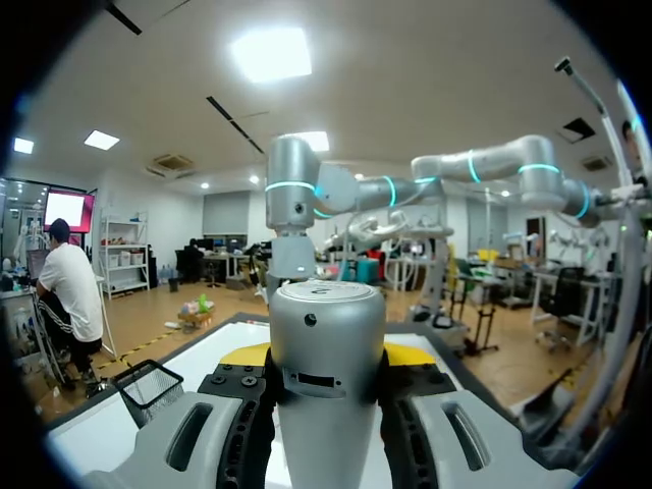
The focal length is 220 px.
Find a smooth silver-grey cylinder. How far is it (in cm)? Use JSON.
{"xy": [292, 165], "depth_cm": 37.8}
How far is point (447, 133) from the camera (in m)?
2.406
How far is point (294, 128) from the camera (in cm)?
264.0
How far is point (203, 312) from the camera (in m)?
2.224
